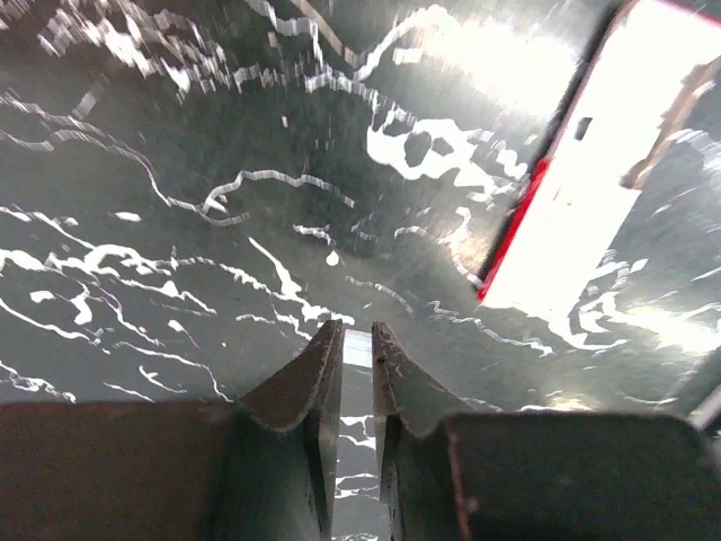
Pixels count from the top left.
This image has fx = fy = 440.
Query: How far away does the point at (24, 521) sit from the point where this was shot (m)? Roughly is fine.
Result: 0.03 m
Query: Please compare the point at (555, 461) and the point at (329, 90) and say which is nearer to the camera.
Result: the point at (555, 461)
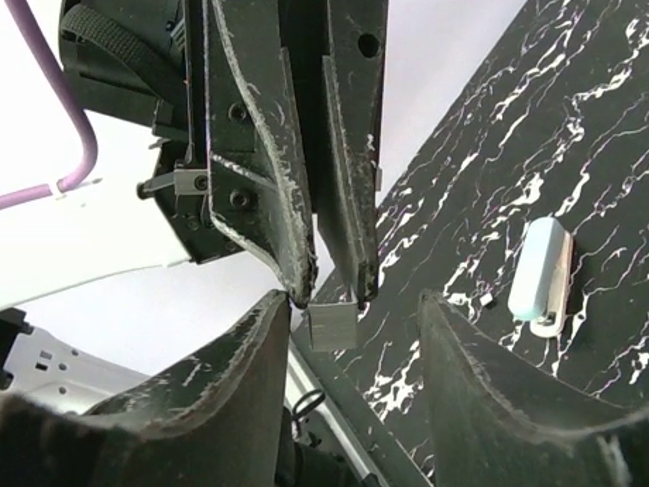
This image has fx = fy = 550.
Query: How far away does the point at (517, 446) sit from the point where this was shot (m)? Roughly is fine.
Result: 0.05 m
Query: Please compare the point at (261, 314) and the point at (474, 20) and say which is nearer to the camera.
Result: the point at (261, 314)
